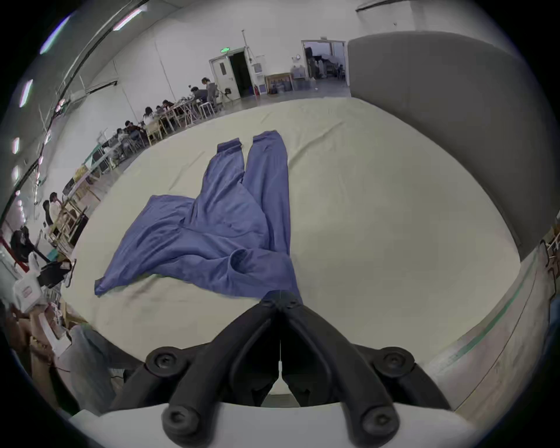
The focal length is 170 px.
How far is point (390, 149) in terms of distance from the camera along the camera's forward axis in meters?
0.40

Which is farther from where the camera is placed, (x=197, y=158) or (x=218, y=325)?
(x=197, y=158)

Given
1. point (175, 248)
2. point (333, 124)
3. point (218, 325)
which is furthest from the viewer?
point (333, 124)

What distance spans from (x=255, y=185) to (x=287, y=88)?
6.55 metres

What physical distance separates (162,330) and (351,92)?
1.62m

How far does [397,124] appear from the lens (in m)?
0.52

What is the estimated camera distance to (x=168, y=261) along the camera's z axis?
0.27m

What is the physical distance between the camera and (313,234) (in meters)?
0.27

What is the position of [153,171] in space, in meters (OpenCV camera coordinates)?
(-0.609, -0.254, 0.624)

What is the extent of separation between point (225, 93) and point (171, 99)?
266.0 cm

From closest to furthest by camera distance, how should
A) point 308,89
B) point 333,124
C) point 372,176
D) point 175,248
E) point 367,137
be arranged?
point 175,248 < point 372,176 < point 367,137 < point 333,124 < point 308,89

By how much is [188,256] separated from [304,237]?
207mm

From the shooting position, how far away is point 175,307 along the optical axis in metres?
0.22

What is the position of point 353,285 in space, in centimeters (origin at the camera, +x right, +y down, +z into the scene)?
(10.1, 8.3, 20.3)

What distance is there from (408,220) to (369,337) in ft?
0.70

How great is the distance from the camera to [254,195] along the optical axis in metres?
0.34

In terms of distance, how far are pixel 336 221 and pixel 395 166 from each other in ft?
0.84

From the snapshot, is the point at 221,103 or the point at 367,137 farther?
the point at 221,103

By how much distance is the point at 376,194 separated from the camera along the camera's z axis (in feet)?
0.97

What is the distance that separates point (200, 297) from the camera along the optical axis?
0.23m

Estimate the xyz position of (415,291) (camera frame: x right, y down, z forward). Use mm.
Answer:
(195, 97, 173)

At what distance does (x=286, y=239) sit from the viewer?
0.27 m
